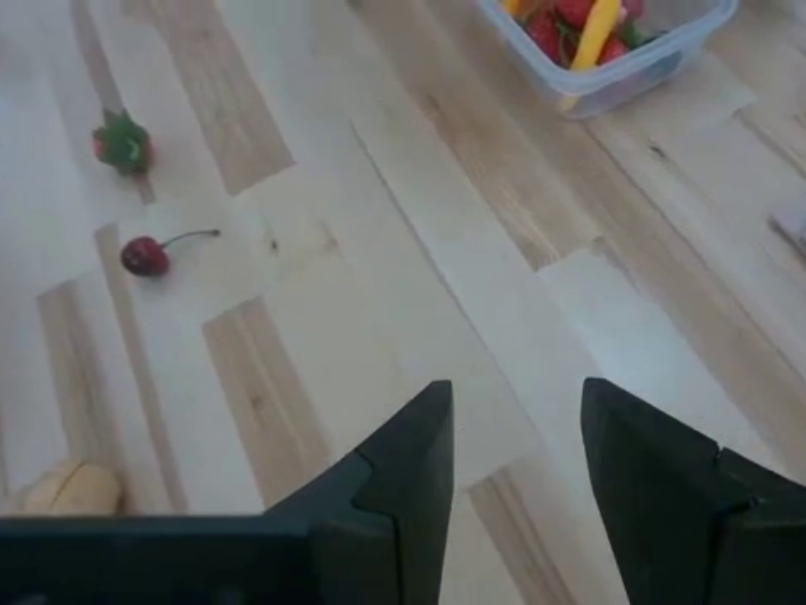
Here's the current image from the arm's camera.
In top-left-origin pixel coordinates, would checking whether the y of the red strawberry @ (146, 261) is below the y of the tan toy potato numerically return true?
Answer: yes
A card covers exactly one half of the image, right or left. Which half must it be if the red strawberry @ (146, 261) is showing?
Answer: right
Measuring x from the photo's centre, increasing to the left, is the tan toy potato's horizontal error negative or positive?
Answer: positive
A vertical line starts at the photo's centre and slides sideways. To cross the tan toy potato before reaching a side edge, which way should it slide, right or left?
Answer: left
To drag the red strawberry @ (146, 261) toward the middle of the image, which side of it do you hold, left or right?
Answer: right
